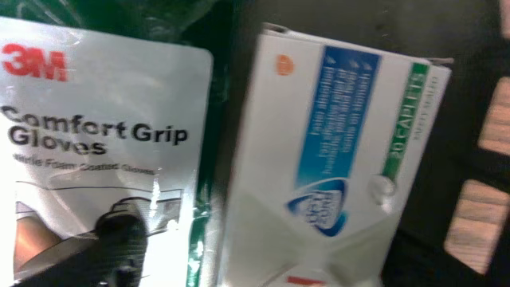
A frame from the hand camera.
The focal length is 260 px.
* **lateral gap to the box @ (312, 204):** right: 0.017 m
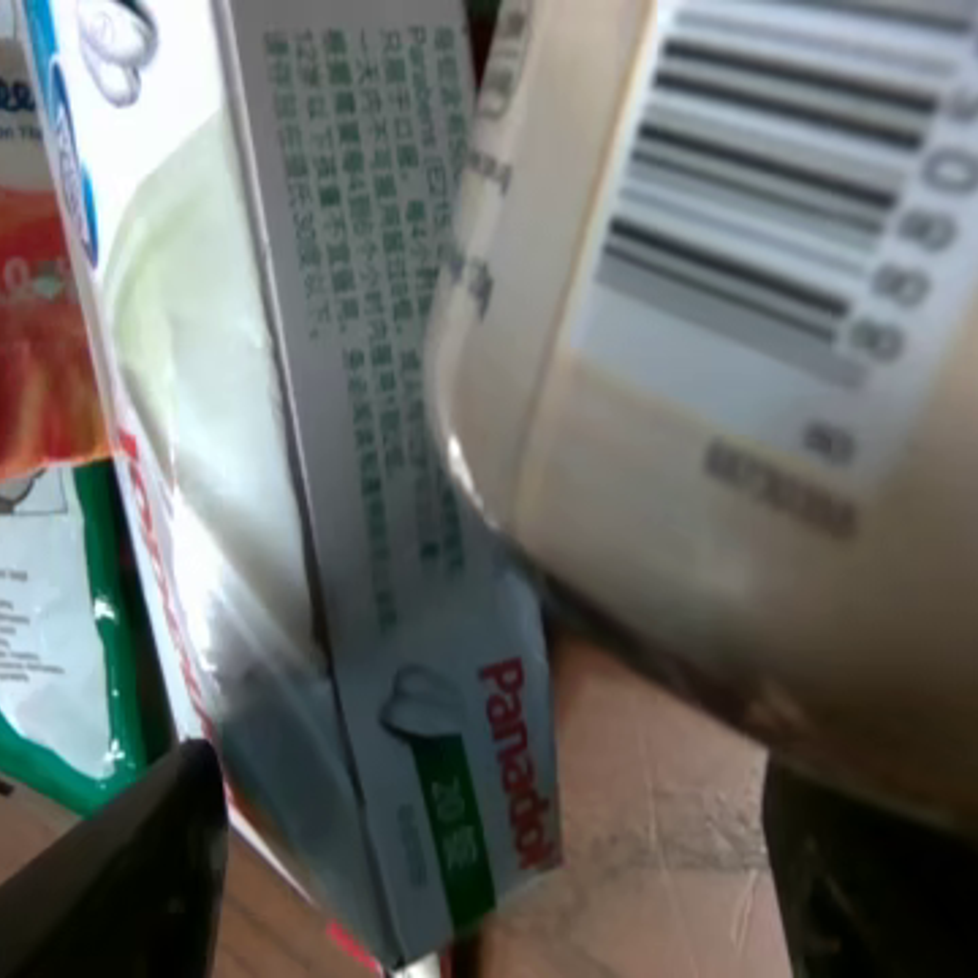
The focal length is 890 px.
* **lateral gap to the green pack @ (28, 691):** left: 0.113 m
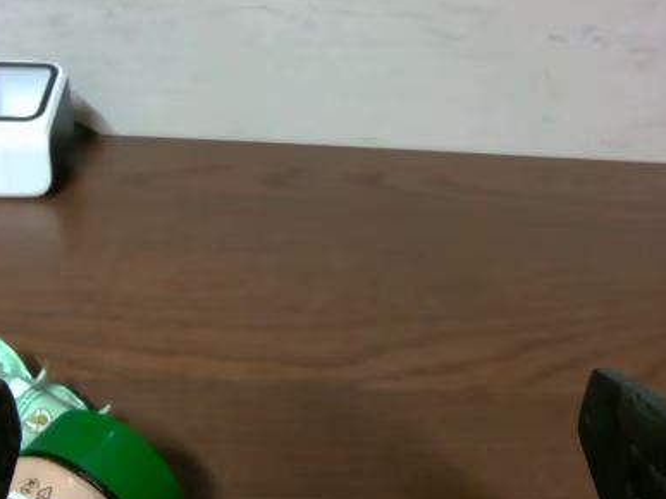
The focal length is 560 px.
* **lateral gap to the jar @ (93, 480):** left: 0.069 m
